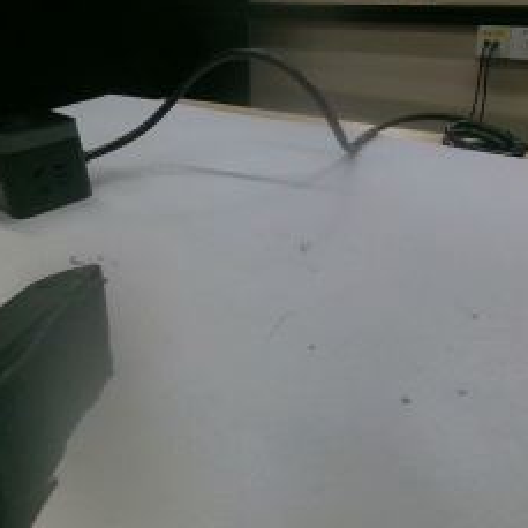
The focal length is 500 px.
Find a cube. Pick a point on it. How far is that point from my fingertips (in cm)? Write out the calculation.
Where the fingertips would meet: pixel (336, 280), depth: about 11.2 cm
Cube: pixel (26, 162), depth: about 32.5 cm
Ahead = object depth - fingertip depth = 32.5 - 11.2 = 21.3 cm
Right of the fingertips: about -18.4 cm
Down from the fingertips: about -6.4 cm
Distance = sqrt(ahead^2 + right^2 + down^2) = sqrt(21.3^2 + (-18.4)^2 + (-6.4)^2) = 28.9 cm
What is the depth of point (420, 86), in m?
1.55
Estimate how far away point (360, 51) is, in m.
1.61
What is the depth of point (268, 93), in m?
1.82
